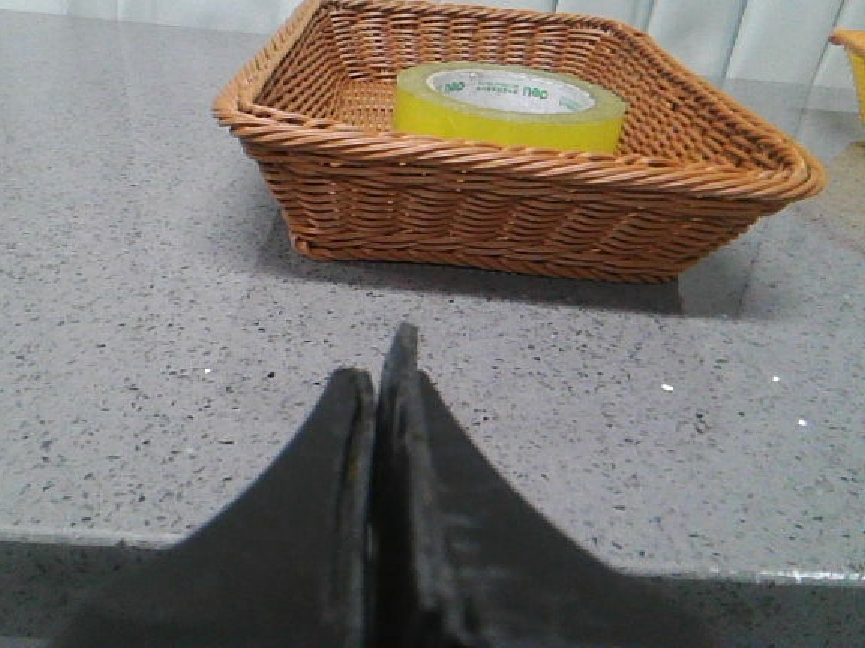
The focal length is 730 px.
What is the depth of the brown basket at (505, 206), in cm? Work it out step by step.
Physical size ≈ 23.2 cm
Opposite edges: (217, 119), (818, 162)
Size in the image = √((818 - 217)² + (162 - 119)²) = 603 px
Distance from the camera = focal length · physical size / size in the image = 730 · 23.2 / 603 = 28.1 cm
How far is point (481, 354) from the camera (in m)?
0.268
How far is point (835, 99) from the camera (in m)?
0.719
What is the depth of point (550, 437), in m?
0.231
